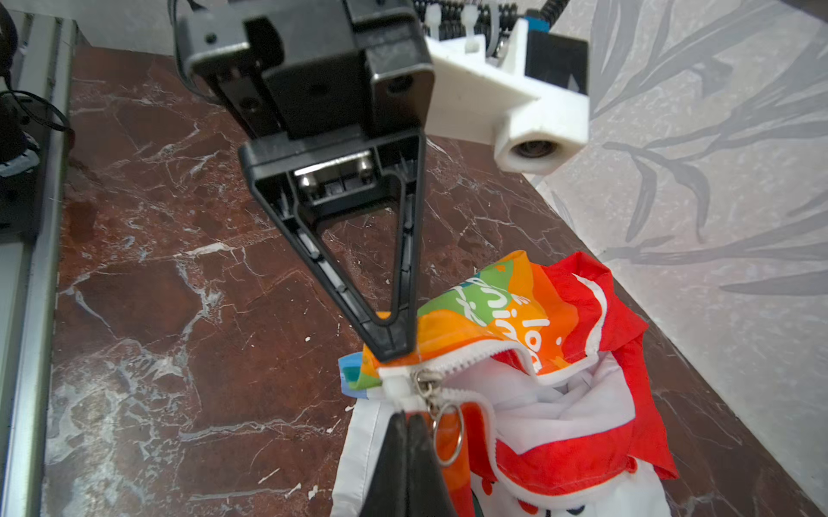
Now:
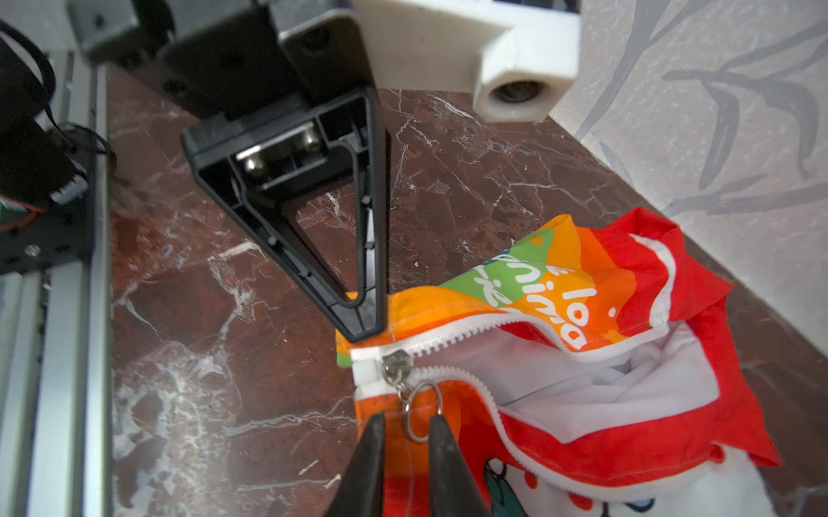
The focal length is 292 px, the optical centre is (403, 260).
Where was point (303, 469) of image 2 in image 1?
[263, 478]
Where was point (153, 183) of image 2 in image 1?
[117, 169]
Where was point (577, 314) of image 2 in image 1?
[532, 340]
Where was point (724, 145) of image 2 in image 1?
[645, 208]
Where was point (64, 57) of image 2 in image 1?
[21, 20]
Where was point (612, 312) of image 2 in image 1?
[559, 340]
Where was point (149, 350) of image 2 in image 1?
[98, 346]
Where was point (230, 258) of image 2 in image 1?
[198, 256]
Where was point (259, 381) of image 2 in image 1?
[222, 386]
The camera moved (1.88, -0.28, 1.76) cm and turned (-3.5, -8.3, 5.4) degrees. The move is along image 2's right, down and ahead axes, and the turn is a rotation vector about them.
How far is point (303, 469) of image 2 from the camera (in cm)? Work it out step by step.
Same point in image 1: (263, 478)
Lens distortion: small, but non-square pixels can throw off triangulation
Depth by eye ≈ 22.4 cm
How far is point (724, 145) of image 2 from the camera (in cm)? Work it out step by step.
Same point in image 1: (645, 208)
Lens distortion: small
With the camera's turn undone = (645, 208) rotated by (3.5, 8.3, -5.4) degrees = (724, 151)
Shift in y = 151 − 145 = 6 px, too small to triangulate
Depth by eye ≈ 41.2 cm
